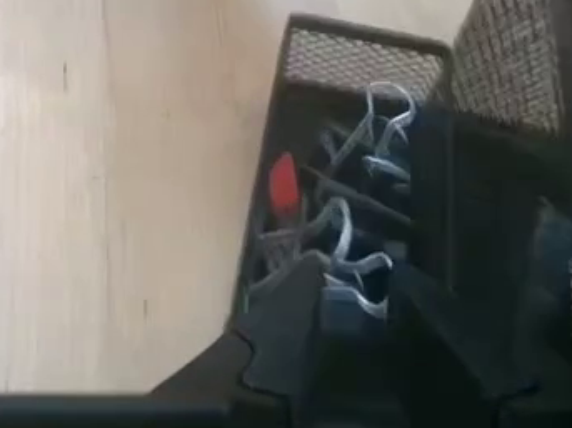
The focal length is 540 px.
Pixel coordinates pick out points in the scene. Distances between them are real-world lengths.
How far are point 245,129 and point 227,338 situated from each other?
132 millimetres

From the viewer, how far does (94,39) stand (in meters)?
0.208

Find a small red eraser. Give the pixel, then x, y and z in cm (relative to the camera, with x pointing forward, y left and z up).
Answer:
(284,185), at (17.1, 0.0, 0.9)

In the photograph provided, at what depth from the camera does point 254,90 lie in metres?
0.204

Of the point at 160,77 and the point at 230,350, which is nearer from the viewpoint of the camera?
the point at 230,350

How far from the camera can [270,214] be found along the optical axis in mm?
171

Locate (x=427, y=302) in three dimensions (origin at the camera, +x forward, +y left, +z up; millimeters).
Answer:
(86, -23, -14)

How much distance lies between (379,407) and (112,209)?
0.336 ft

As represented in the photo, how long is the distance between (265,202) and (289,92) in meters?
0.044

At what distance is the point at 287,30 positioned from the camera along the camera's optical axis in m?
0.175

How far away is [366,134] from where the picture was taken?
0.614 ft

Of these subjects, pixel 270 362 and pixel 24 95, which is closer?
pixel 270 362

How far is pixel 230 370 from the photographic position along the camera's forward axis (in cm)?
6.4

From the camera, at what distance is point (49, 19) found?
8.25 inches

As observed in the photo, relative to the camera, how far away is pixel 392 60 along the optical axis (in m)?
0.182

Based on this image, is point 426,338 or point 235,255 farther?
point 235,255

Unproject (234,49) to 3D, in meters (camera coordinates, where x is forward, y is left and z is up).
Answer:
(0.212, 0.020, 0.065)
